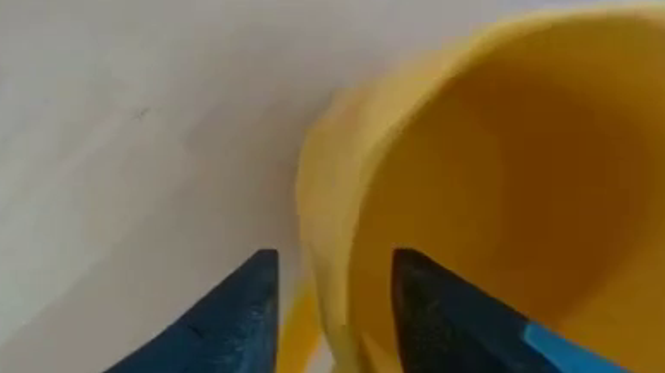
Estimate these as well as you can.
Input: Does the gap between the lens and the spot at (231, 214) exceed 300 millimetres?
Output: No.
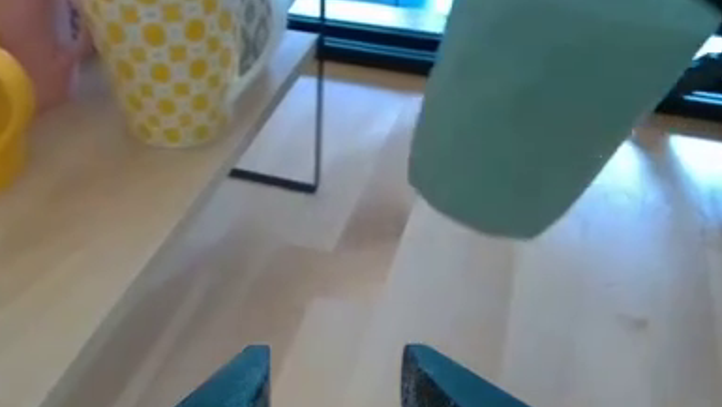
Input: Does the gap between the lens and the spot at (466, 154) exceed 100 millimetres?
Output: Yes.
